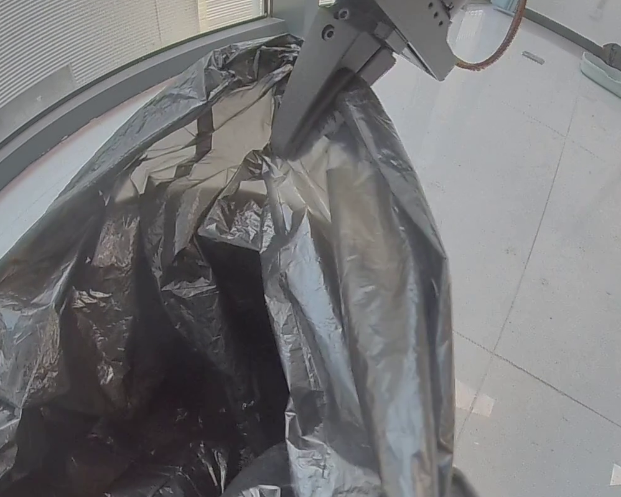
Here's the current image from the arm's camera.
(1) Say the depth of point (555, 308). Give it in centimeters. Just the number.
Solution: 39
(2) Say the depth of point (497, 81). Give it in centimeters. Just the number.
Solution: 84
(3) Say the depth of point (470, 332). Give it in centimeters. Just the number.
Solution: 38
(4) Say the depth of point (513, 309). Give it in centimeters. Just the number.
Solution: 39
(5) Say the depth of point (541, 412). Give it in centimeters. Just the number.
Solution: 30
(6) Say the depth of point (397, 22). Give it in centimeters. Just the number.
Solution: 11
